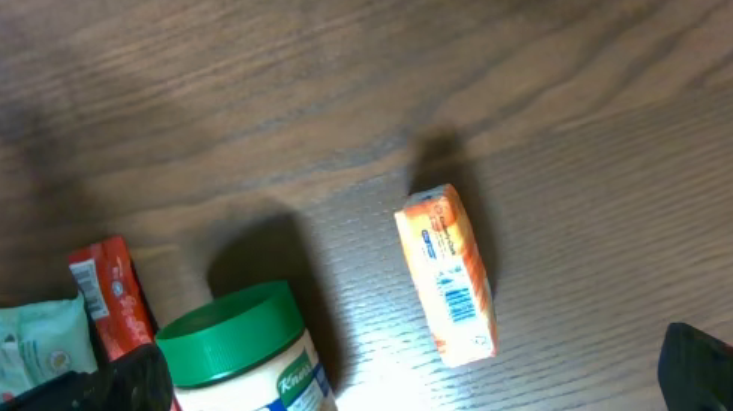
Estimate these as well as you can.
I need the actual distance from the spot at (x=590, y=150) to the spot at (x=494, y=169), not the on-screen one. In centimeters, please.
5.0

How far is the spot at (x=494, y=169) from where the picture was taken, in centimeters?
24.8

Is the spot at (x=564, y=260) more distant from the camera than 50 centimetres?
Nope.

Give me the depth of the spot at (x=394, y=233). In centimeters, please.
26.0

